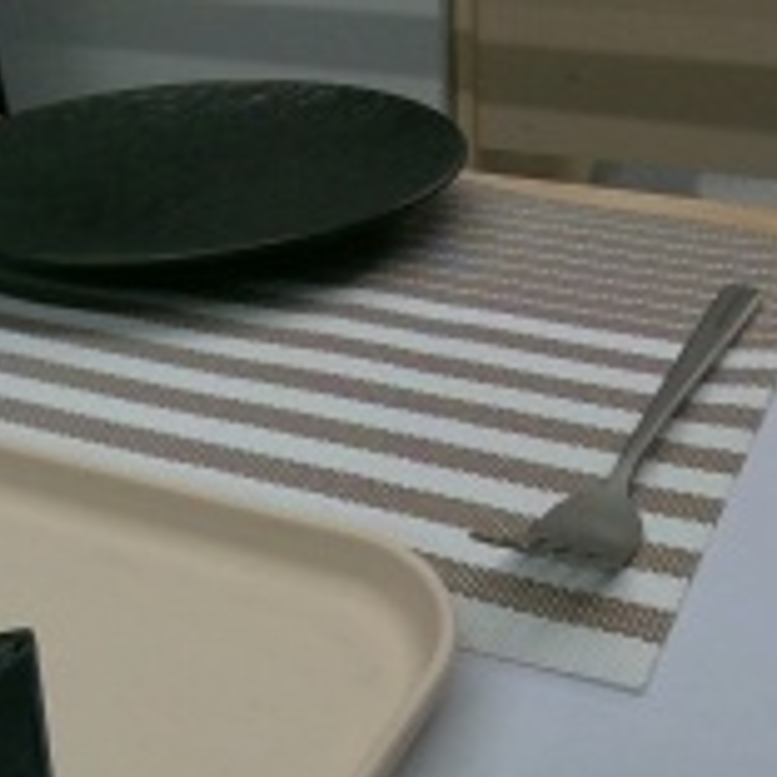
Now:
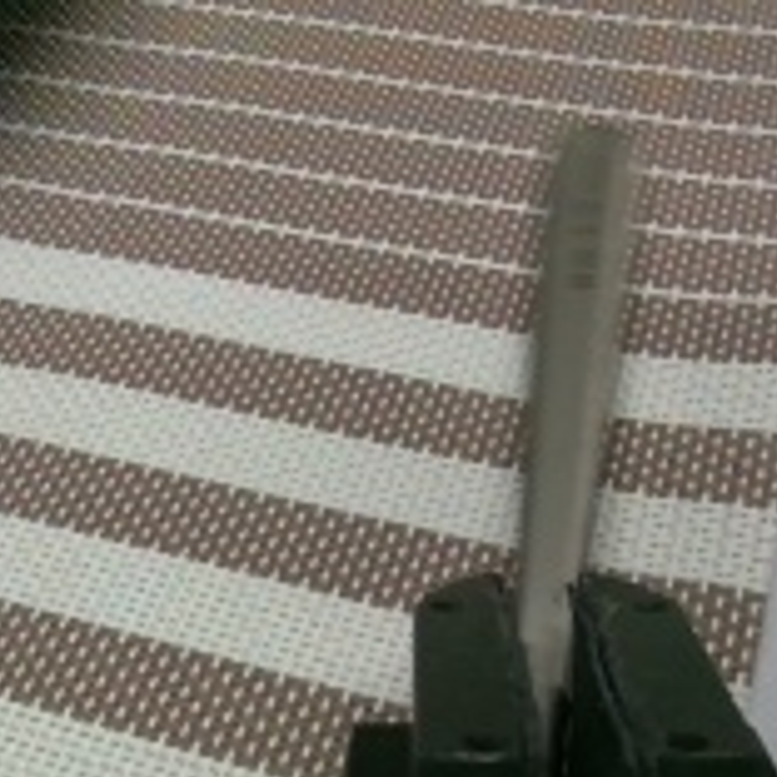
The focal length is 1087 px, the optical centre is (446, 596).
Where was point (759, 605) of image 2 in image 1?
[741, 456]
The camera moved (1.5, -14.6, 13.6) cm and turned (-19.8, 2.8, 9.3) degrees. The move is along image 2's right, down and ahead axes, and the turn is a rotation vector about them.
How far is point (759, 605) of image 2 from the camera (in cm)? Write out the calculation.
In image 1: (741, 456)
Lens distortion: small
Corrected for the turn = (741, 456) rotated by (19.8, -2.8, -9.3) degrees = (654, -5)
Disparity in y = -5 - 605 = -610 px
Pixels from centre = -5 - 596 = -601 px
Depth = (focal length * move down - pixels from centre * move ahead) / disparity = (1087 * (-14.6) - (-601) * 13.6) / (-610) = (-15870.2 - (-8173.6)) / (-610) = -7696.6 / (-610) = 12.6 cm
